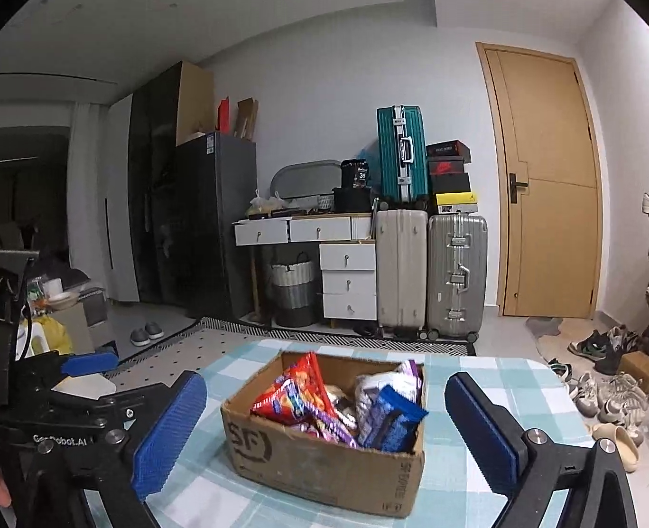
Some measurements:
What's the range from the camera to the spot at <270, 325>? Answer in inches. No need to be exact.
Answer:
Close to 77 in.
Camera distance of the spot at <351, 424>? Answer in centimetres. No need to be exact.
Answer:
About 27 cm.
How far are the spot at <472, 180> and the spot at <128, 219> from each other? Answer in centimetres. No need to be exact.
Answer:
Close to 301 cm.
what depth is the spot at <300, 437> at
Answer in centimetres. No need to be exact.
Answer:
About 21 cm from the camera.
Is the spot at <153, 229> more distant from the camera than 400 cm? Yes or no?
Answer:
No.
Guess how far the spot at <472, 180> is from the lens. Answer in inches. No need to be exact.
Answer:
The depth is 71 in.
